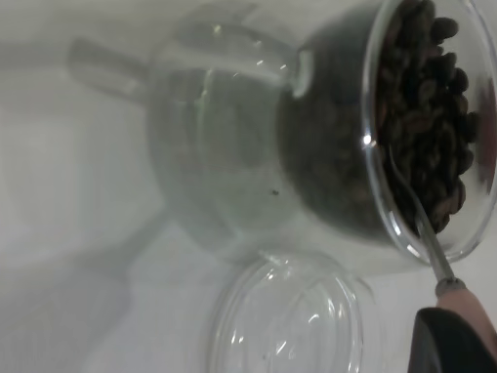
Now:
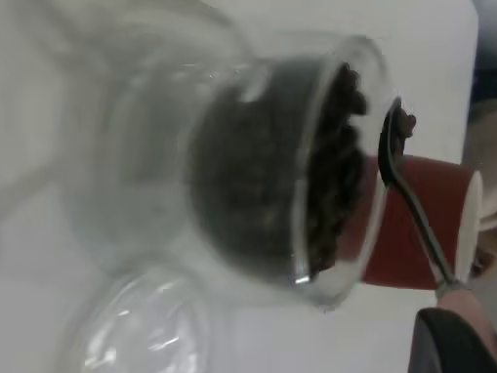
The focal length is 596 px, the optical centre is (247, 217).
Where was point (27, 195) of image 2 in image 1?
[139, 219]
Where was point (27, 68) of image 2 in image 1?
[112, 108]
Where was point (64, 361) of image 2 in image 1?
[210, 354]
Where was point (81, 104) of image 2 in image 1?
[171, 123]
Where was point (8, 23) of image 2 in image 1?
[84, 74]
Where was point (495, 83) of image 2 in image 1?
out of view
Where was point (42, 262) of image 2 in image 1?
[167, 273]
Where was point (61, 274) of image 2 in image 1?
[187, 280]
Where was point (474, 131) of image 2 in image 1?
out of view
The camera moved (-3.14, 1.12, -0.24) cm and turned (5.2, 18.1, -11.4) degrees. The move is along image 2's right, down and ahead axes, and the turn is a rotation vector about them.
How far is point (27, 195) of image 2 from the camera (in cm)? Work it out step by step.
Match in image 1: (139, 219)
Lens distortion: small
With the camera's turn undone = (139, 219) rotated by (-5.2, -18.1, 11.4) degrees = (-78, 232)
Shift in x = -78 - 27 = -105 px
Pixels from centre = -78 - 247 = -325 px
Depth = (focal length * move right - pixels from centre * move ahead) / shift = (596 * (-3.14) - (-325) * (-0.24)) / (-105) = (-1871.44 - 78) / (-105) = -1949.44 / (-105) = 18.6 cm
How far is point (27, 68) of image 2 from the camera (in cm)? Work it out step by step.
Match in image 1: (112, 108)
Lens distortion: small
With the camera's turn undone = (112, 108) rotated by (-5.2, -18.1, 11.4) degrees = (-81, 106)
Shift in x = -81 - 27 = -108 px
Pixels from centre = -81 - 247 = -328 px
Depth = (focal length * move right - pixels from centre * move ahead) / shift = (596 * (-3.14) - (-328) * (-0.24)) / (-108) = (-1871.44 - 78.72) / (-108) = -1950.16 / (-108) = 18.1 cm
